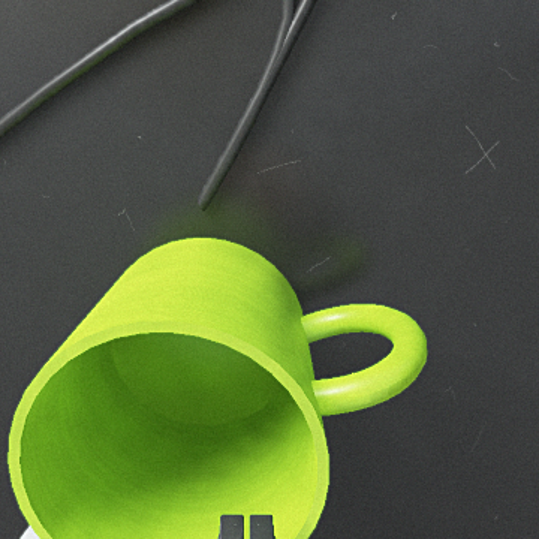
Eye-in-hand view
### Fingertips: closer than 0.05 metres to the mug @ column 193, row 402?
no

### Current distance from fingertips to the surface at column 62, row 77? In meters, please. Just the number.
0.165

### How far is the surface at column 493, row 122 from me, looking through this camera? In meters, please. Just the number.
0.218

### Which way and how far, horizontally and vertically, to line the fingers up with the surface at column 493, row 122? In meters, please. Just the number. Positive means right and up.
[0.092, 0.095]

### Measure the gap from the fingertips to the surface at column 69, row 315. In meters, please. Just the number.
0.135

